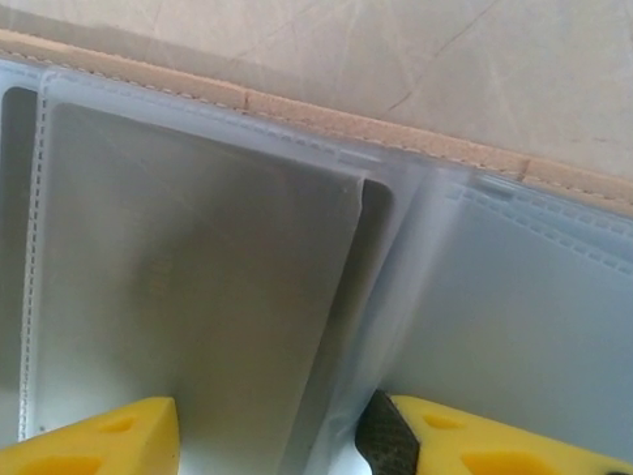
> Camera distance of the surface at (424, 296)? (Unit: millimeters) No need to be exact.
84 mm
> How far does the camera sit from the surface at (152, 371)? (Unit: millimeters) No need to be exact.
95 mm
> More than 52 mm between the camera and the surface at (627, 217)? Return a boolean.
true
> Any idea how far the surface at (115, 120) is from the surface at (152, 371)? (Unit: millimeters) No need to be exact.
47 mm
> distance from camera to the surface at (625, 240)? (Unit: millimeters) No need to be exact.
78 mm
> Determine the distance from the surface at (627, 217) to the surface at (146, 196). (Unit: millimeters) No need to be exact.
74 mm
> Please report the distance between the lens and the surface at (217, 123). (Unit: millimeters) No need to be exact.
80 mm
